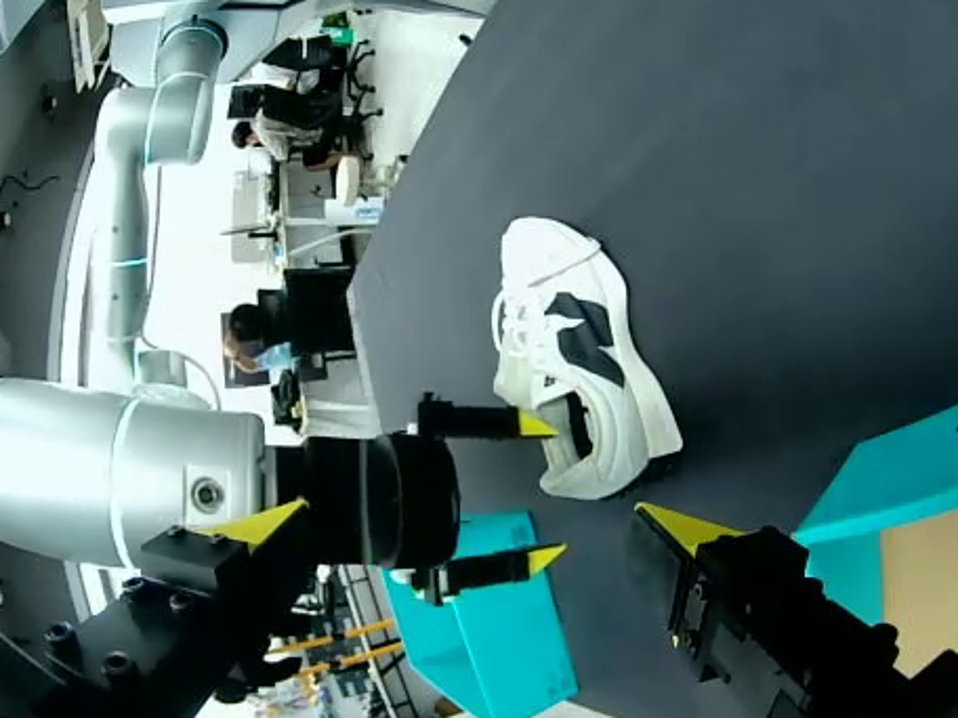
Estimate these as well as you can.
Across, is the shoe bigger than 18 centimetres? Answer in JSON.
=> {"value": false}
